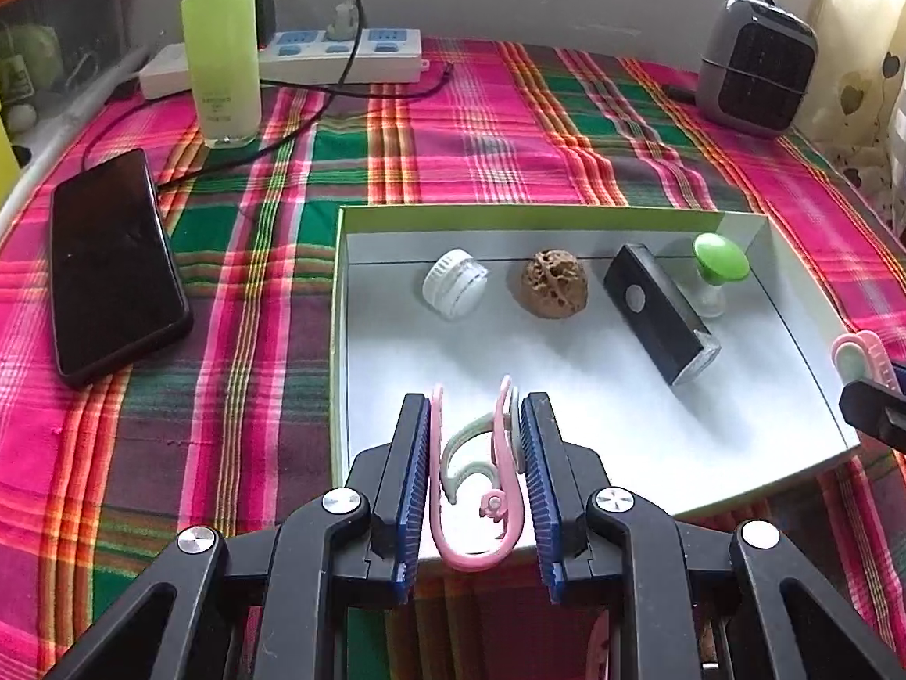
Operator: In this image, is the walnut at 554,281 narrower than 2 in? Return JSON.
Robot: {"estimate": true}
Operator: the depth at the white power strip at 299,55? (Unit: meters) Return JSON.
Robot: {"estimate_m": 0.344}
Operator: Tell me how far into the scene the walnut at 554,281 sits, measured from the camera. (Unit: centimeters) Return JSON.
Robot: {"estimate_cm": 20.3}
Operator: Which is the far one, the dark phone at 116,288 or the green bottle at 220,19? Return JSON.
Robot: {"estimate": "green bottle"}
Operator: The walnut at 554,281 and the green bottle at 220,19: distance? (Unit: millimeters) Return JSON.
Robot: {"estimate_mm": 243}
